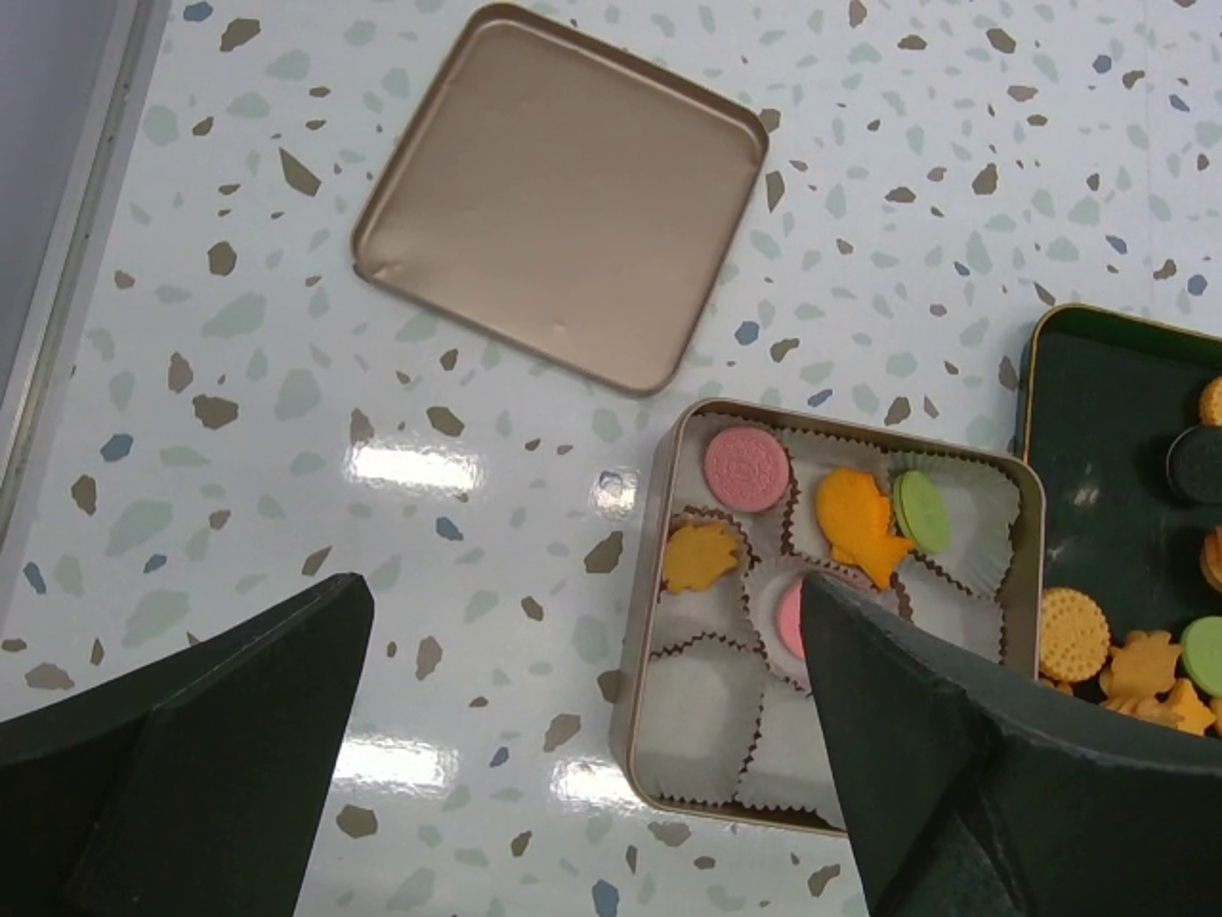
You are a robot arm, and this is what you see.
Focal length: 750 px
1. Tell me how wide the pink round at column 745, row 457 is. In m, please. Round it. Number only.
0.04
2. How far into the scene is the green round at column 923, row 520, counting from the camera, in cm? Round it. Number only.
37
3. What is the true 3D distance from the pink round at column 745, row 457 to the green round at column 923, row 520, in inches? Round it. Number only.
4
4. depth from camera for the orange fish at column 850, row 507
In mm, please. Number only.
376
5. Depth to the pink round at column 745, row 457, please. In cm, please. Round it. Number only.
37
